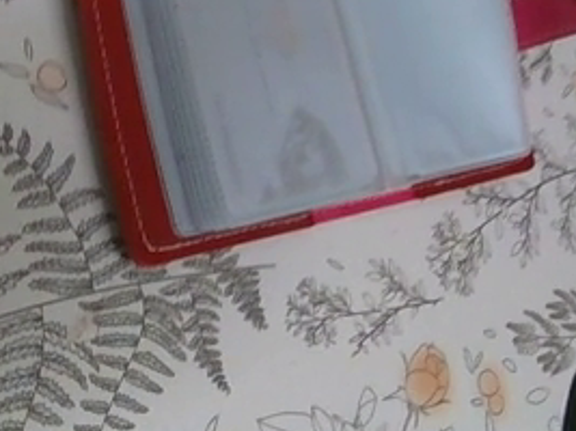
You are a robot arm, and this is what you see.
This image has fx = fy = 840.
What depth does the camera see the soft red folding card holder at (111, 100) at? roughly 7.5 inches
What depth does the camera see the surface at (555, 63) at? roughly 12.8 inches
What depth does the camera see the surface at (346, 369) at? roughly 9.2 inches
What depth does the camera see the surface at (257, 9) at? roughly 8.7 inches
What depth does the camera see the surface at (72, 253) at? roughly 7.4 inches
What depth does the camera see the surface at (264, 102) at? roughly 8.5 inches
